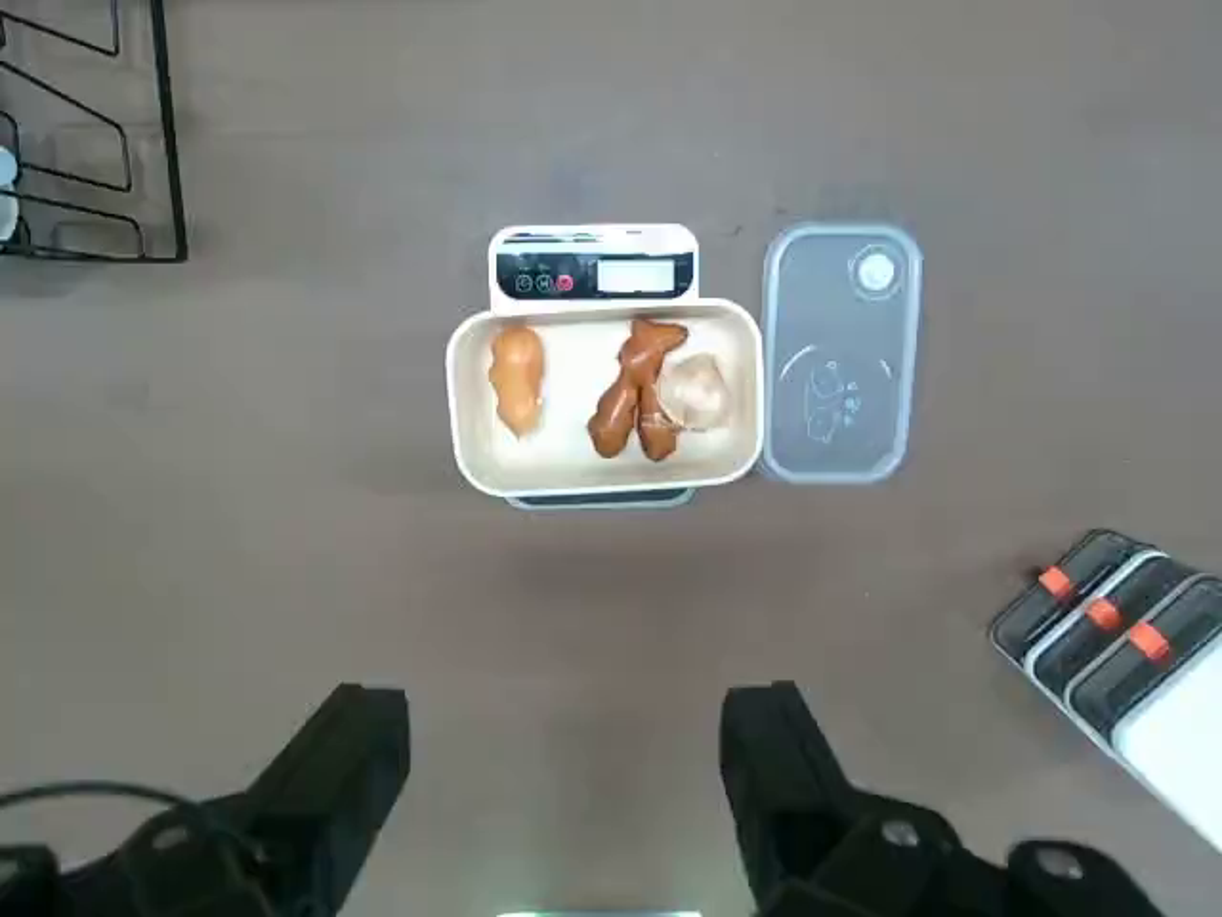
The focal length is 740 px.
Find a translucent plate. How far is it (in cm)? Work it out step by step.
Location: (841, 354)
Edge pixels: (842, 224), (842, 482)
Apparent span = 482 − 224 = 258 px
Real span ≈ 19.3 cm
Depth = focal length × real span / apparent span = 740 × 19.3 / 258 = 55.4 cm
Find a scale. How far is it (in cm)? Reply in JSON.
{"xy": [594, 266], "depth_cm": 52.4}
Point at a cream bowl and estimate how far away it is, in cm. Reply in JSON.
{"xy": [466, 411], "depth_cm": 48.6}
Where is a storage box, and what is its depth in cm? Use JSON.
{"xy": [1129, 648], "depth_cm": 48.9}
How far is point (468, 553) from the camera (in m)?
0.585
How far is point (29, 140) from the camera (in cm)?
51.5
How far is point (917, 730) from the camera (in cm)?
62.5
